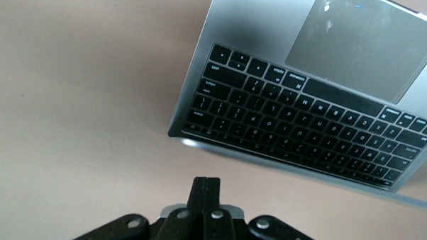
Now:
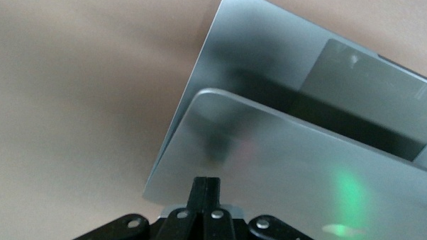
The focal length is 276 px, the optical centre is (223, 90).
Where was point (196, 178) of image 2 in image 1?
on the gripper
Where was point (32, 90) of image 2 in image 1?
[66, 42]
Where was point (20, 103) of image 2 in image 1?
[56, 55]
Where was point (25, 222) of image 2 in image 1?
[65, 167]
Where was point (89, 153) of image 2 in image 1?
[117, 99]
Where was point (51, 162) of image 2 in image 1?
[84, 109]
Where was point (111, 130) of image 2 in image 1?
[136, 76]
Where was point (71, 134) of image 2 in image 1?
[102, 81]
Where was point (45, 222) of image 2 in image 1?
[82, 167]
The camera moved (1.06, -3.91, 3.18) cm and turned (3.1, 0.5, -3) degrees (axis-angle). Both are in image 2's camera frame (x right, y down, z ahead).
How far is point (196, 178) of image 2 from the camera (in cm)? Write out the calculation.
Same point in image 1: it moves with the camera, so can't triangulate
Depth by eye ≈ 15.8 cm
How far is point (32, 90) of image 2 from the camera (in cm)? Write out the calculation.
Same point in image 1: (66, 42)
Lens distortion: small
Without the rotation = (66, 42) rotated by (-3.1, -0.5, 3) degrees = (67, 49)
Disparity in y = 49 - 90 = -41 px
Pixels from centre = 49 - 90 = -41 px
Depth = (focal length * move down - pixels from centre * move ahead) / disparity = (276 * (-3.91) - (-41) * 3.18) / (-41) = (-1079.16 - (-130.38)) / (-41) = -948.78 / (-41) = 23.1 cm
